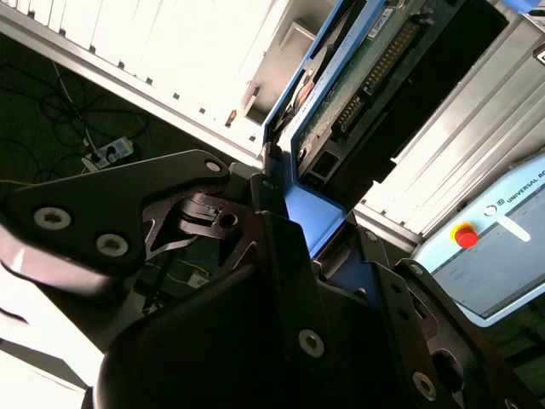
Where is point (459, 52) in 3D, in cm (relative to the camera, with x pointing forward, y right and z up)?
(10.3, 5.8, 4.7)

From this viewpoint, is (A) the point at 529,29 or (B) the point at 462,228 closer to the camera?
(A) the point at 529,29

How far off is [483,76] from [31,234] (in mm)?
506

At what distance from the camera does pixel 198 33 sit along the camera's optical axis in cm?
41.8

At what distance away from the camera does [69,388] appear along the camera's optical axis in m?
0.33

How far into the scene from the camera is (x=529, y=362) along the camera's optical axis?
75.09 inches

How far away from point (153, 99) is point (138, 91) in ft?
0.07

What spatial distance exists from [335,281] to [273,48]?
0.37 metres

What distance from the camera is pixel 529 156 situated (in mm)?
471

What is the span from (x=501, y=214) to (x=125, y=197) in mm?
549

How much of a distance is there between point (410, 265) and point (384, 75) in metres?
0.07

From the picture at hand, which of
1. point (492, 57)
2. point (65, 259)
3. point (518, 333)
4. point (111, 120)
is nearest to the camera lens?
point (65, 259)

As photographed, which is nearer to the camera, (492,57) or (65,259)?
(65,259)

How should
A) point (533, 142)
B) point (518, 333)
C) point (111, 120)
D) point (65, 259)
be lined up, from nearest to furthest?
point (65, 259) < point (533, 142) < point (111, 120) < point (518, 333)

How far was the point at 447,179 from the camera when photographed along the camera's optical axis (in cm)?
49.9

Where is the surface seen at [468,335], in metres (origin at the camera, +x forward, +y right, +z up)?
(0.100, 0.059, -0.039)

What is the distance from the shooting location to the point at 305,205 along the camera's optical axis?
0.13 meters

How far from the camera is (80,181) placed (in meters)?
0.08

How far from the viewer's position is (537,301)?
5.483ft

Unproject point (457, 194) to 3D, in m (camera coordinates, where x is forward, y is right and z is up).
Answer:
(0.511, 0.285, 0.013)

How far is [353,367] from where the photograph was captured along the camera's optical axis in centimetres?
7.4

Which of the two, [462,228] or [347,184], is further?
[462,228]

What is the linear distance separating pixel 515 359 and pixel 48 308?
2.50 meters
